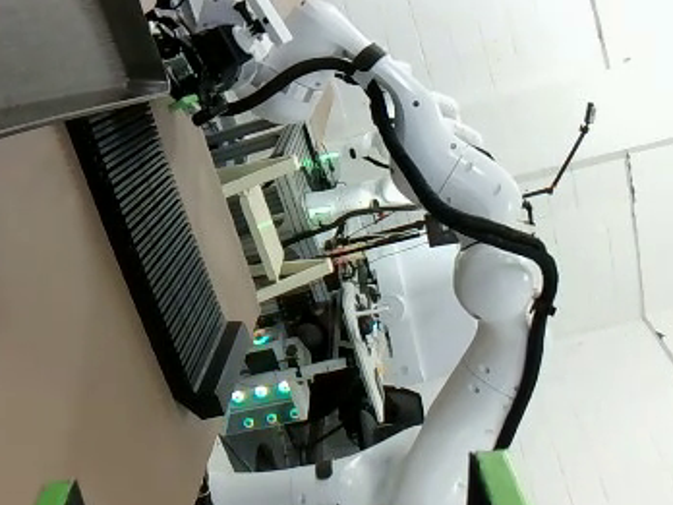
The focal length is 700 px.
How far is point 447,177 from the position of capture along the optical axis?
873mm

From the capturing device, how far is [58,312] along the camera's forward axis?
53.8 cm

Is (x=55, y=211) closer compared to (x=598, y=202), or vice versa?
(x=55, y=211)

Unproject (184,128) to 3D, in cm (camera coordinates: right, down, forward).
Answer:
(-21.2, -17.7, 96.6)

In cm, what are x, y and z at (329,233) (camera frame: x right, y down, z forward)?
(-2.5, -7.6, 273.8)

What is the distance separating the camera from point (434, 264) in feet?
9.246

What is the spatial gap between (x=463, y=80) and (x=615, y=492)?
2.600 m

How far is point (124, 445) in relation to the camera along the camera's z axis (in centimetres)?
58.8

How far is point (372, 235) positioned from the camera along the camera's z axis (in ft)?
9.046

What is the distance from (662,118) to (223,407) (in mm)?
4409

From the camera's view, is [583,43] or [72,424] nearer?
[72,424]

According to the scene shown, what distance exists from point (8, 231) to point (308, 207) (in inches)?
83.49

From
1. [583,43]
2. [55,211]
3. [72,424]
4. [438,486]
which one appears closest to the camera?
[72,424]

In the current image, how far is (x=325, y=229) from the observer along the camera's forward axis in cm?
257.7

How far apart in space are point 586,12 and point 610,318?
2.225m

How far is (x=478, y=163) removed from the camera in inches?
34.73

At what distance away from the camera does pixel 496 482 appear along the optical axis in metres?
0.133

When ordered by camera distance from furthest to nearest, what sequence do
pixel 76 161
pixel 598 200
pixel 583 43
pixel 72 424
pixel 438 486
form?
pixel 598 200 → pixel 583 43 → pixel 438 486 → pixel 76 161 → pixel 72 424

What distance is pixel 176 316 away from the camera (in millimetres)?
733

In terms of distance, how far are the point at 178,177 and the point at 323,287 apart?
1.747m

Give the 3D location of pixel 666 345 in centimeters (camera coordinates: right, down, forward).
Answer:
(238.7, 63.5, 465.8)

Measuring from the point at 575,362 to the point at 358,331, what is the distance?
273.5 cm

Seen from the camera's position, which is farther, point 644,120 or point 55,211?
point 644,120
